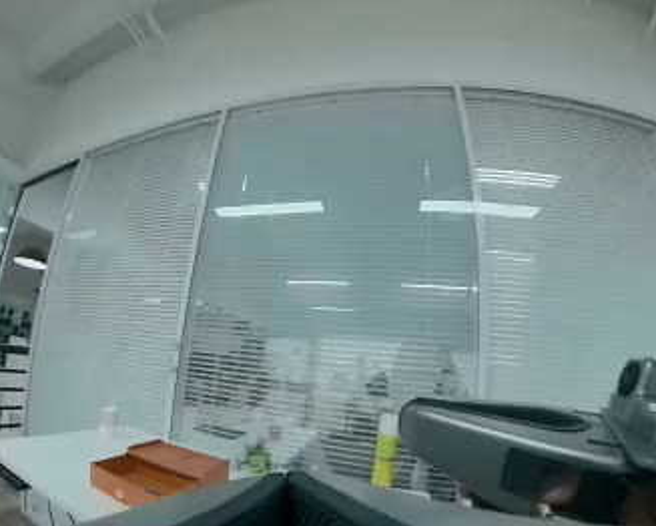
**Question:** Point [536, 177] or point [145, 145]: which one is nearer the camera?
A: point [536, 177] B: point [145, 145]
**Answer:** A

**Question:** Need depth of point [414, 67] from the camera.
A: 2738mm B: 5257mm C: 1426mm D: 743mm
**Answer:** C

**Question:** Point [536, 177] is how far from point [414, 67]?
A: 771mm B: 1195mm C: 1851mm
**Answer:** A

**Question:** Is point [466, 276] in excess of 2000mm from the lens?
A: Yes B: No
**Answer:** B

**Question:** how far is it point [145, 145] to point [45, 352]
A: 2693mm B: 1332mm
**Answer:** B

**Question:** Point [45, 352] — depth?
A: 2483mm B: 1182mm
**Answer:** B

